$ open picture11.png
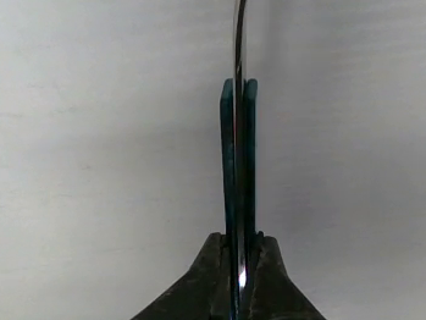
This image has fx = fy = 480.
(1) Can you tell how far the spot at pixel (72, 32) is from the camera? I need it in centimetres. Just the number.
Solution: 14.8
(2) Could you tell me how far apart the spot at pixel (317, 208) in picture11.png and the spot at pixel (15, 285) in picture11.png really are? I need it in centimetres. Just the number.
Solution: 13.3
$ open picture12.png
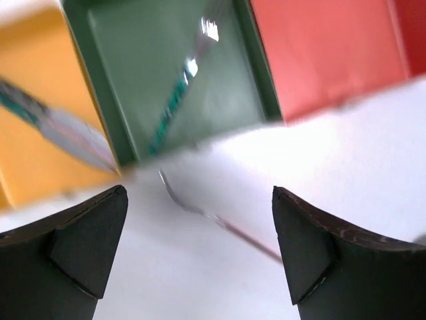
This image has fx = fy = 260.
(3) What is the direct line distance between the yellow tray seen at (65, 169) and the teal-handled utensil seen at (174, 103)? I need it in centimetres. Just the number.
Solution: 16.8
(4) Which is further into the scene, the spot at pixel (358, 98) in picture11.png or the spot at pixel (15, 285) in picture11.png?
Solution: spot at pixel (15, 285) in picture11.png
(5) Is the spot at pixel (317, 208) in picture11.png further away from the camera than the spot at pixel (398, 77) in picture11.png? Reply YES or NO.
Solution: YES
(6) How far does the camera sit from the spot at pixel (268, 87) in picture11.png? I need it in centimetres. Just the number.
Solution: 14.9
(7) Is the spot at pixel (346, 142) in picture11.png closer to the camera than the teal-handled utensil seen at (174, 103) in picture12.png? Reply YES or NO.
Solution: YES
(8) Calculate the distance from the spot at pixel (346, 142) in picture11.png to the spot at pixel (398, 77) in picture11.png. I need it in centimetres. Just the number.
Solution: 2.7
